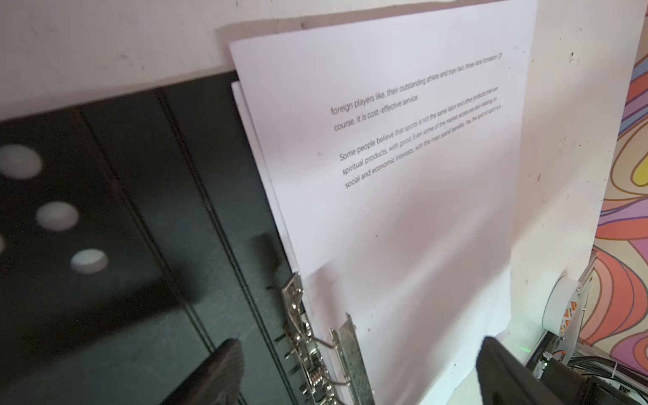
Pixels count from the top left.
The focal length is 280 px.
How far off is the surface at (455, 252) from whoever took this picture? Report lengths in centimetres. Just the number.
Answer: 20.8
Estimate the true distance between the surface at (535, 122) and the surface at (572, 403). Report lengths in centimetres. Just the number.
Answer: 41.6
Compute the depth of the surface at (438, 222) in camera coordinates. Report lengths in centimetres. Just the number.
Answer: 18.6
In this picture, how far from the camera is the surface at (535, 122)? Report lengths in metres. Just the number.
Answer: 0.237
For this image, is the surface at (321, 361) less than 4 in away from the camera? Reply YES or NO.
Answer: NO
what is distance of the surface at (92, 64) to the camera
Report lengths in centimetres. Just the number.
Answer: 8.2
